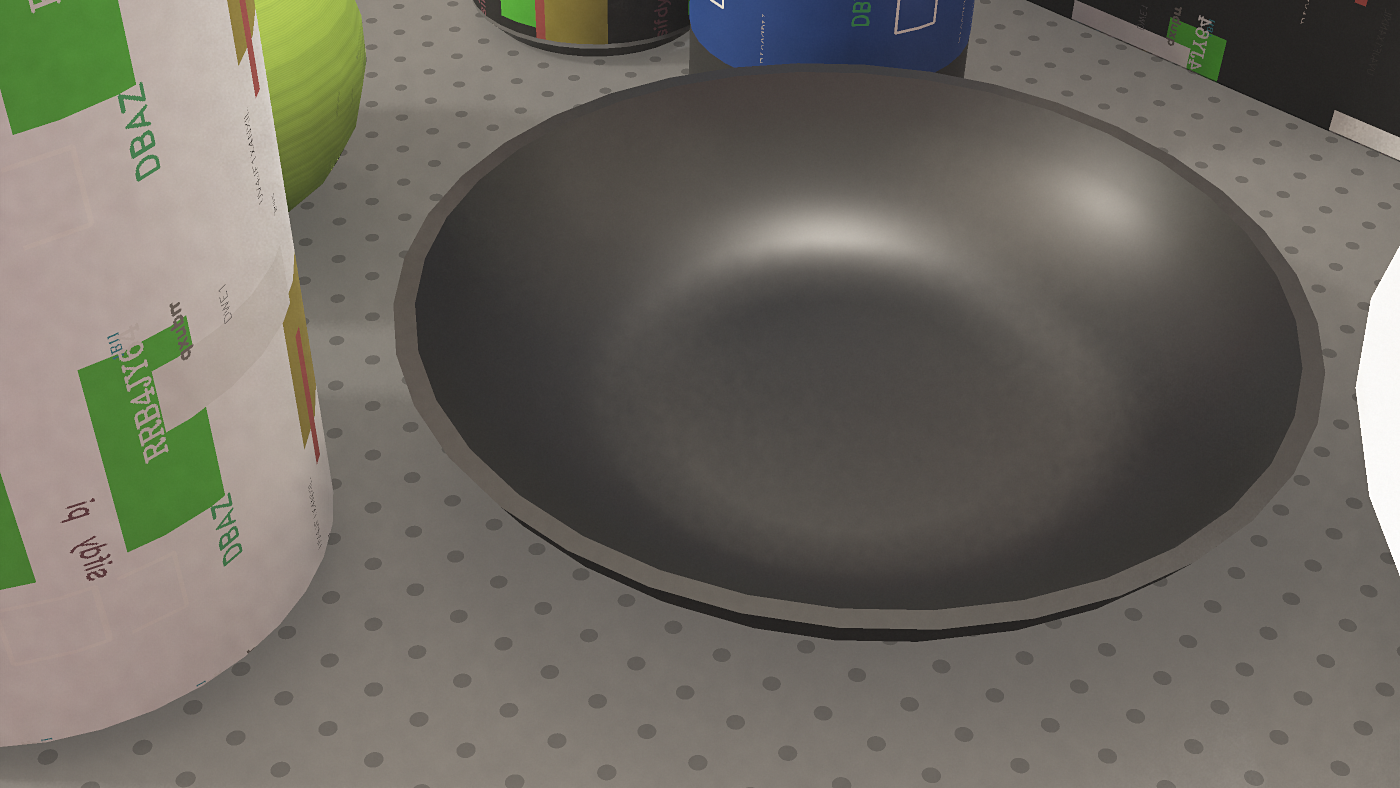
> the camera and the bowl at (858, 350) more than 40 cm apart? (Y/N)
N
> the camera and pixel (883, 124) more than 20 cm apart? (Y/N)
Y
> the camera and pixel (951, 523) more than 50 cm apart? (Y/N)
N
